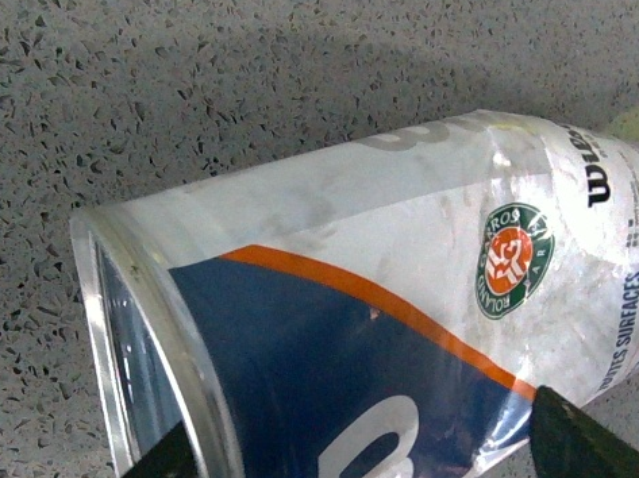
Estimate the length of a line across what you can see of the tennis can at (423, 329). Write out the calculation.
Real size ≈ 8.0 cm
Edges: (328, 147), (494, 464)
Size in the image = √((494 − 328)² + (464 − 147)²) = 358 px
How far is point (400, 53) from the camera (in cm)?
17.6
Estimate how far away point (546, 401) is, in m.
0.10
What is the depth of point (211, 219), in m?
0.09
